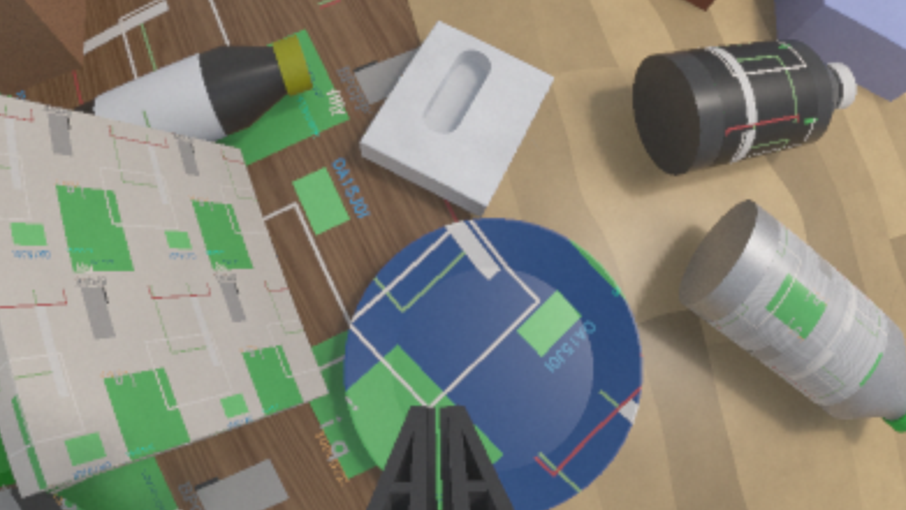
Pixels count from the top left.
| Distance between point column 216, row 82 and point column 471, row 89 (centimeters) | 13.3 centimetres |
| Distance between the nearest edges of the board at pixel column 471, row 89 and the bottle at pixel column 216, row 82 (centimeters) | 3.7 centimetres |
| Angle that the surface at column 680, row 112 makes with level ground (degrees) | 90 deg |
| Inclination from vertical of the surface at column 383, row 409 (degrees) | 60 deg |
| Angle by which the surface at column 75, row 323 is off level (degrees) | 62 deg |
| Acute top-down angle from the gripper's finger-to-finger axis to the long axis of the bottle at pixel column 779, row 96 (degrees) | 15 deg |
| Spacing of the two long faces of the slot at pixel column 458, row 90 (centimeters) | 1.9 centimetres |
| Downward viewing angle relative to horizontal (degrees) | 77 deg |
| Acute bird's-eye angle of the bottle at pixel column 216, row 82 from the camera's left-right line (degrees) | 21 deg |
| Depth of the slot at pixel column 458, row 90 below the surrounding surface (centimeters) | 1.4 centimetres |
